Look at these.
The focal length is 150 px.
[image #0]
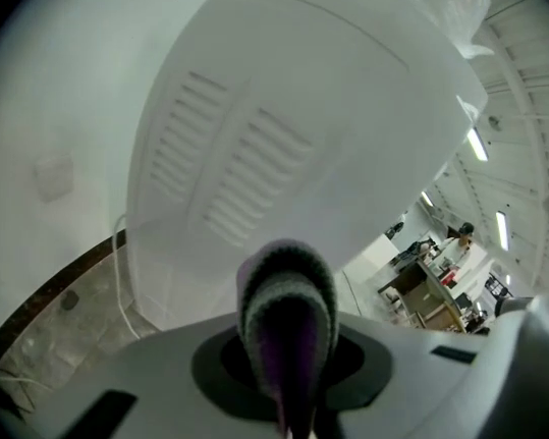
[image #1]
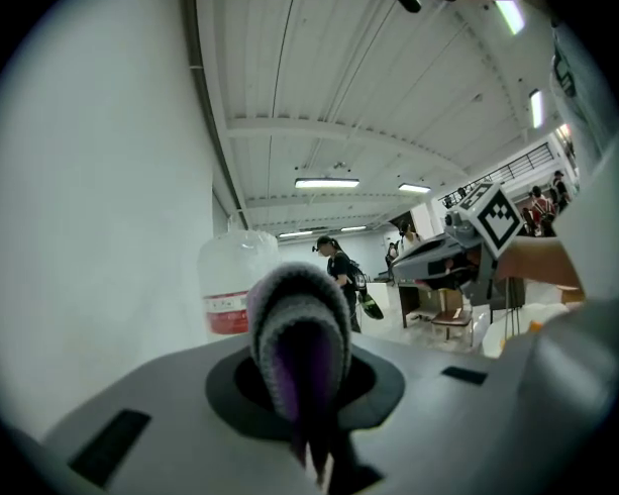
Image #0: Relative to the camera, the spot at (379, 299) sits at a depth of 1.58 m.
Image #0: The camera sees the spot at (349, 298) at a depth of 1.21 m.
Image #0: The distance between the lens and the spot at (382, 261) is 2.65 m.
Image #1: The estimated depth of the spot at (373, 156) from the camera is 2.34 m.
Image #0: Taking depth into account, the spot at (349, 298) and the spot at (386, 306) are 0.97 m apart.
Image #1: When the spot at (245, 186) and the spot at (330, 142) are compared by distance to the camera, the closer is the spot at (330, 142).
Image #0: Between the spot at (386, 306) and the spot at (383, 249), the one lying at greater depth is the spot at (383, 249).
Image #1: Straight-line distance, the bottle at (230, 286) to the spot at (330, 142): 2.28 m.
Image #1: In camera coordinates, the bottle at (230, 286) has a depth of 0.33 m.
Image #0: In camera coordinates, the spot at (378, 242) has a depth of 2.56 m.
